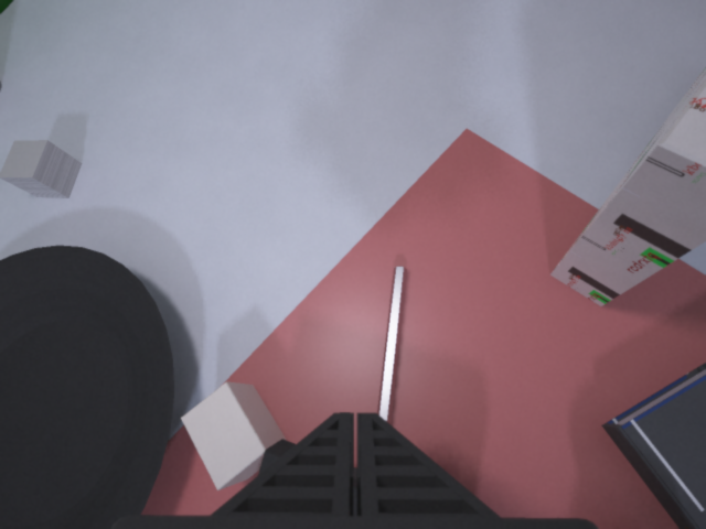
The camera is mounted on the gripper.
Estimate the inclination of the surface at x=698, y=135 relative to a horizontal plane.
0°
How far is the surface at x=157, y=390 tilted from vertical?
59°
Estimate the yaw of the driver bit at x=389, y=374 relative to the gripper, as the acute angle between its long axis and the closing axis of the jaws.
82°
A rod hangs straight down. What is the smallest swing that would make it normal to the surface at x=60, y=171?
90°
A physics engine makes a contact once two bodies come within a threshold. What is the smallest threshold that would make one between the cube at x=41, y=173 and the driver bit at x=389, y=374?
229 millimetres
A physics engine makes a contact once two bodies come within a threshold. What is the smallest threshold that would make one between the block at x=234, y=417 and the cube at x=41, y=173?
187 millimetres
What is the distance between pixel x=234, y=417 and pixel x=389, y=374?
72 millimetres
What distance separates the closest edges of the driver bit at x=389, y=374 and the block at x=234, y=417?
43 millimetres
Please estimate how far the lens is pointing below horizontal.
68°
